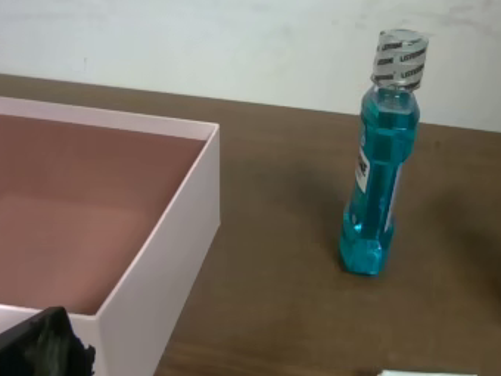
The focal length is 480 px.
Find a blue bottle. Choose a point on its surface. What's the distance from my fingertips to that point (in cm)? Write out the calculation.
Where the fingertips would meet: at (302, 333), depth: about 9.5 cm
Blue bottle: at (388, 106), depth: about 30.0 cm
Forward = object depth - fingertip depth = 30.0 - 9.5 = 20.5 cm
Right of the fingertips: about 5.3 cm
Down from the fingertips: about -6.6 cm
Total distance = sqrt(forward^2 + right^2 + down^2) = sqrt(20.5^2 + 5.3^2 + (-6.6)^2) = 22.2 cm
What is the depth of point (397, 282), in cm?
35.9
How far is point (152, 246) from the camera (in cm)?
24.4
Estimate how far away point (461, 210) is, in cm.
45.4
